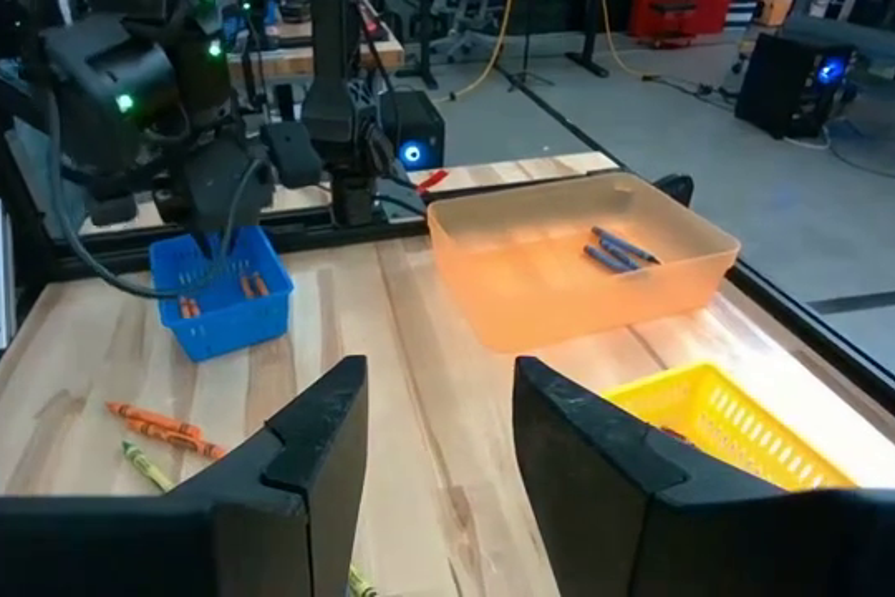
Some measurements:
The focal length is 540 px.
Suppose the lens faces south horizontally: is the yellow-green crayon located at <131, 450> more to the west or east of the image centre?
east
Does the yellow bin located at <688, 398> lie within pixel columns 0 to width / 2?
no
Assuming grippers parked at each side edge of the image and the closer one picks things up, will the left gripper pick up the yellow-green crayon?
yes
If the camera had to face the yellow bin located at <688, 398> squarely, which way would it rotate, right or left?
right
